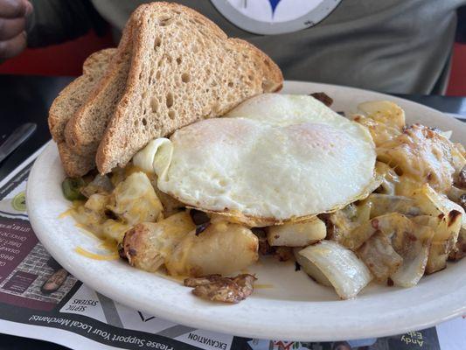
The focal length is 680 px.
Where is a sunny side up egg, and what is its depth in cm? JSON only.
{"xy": [267, 160], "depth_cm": 37.4}
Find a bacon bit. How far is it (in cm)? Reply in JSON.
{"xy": [222, 287], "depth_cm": 32.7}
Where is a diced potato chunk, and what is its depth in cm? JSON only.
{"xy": [214, 251], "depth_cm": 34.5}
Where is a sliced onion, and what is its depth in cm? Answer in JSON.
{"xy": [338, 267], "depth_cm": 34.3}
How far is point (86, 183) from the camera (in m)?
0.406
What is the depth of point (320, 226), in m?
0.355
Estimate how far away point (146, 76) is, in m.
0.404
